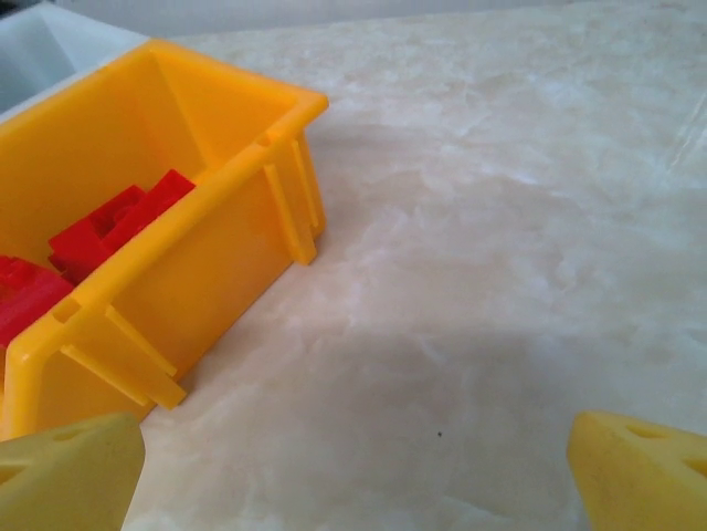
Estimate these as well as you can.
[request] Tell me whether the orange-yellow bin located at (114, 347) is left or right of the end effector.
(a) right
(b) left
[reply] b
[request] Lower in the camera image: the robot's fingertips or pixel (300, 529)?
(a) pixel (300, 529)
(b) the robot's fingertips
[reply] a
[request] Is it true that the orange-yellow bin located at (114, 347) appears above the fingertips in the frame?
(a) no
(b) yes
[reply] b
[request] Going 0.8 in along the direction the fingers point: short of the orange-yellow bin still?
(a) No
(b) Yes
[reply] b
